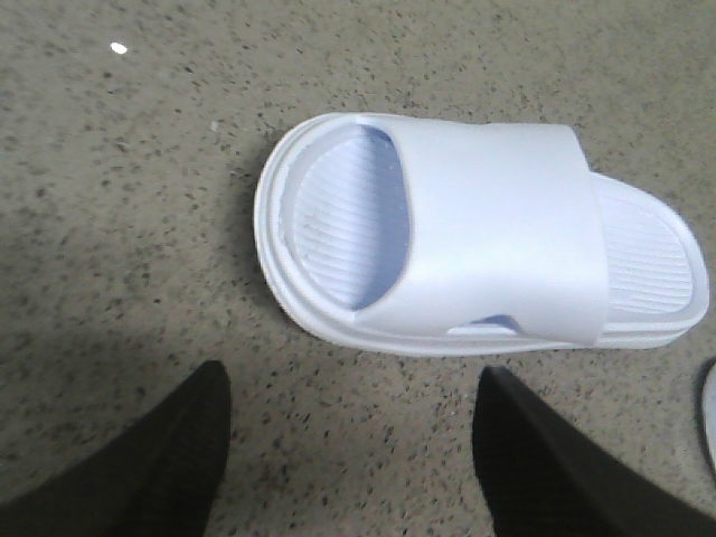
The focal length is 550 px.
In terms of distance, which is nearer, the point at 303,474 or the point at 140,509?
the point at 140,509

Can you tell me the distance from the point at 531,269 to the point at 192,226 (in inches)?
4.87

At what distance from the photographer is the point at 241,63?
228 mm

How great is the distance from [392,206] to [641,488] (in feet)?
0.46

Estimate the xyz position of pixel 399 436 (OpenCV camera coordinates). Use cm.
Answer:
(1.6, 7.2, 20.9)

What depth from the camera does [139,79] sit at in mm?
205

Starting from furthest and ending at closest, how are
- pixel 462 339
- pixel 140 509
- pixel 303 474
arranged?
pixel 462 339 → pixel 303 474 → pixel 140 509

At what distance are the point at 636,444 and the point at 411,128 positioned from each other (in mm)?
187

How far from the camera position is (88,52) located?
20.0 cm

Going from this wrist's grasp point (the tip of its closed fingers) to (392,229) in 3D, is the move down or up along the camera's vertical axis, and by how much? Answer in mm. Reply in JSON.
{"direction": "up", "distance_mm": 39}

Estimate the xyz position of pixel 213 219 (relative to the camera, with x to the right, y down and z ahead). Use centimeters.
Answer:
(-5.3, -1.0, 20.1)

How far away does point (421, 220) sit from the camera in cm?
18.9

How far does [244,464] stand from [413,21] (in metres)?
0.22

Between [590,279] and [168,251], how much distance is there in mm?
156

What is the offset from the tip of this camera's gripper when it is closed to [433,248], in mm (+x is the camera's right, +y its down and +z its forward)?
(26, -32, 72)

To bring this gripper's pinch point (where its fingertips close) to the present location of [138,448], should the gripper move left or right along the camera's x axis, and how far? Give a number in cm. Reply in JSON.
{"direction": "left", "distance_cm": 3.1}

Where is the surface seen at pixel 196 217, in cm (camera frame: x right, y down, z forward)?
(-5.8, -1.0, 19.8)

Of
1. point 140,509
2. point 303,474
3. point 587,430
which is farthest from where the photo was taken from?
point 587,430

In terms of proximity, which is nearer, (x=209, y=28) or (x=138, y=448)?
(x=138, y=448)

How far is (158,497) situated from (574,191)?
18.7cm

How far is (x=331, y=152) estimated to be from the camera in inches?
8.07

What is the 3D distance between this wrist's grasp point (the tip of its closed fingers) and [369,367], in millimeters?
97

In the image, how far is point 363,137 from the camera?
215 mm

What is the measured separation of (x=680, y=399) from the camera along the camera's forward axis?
11.45 inches

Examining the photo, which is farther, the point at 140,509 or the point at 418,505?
the point at 418,505

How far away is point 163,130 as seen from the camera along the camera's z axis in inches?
7.99

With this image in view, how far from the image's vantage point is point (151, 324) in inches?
7.07
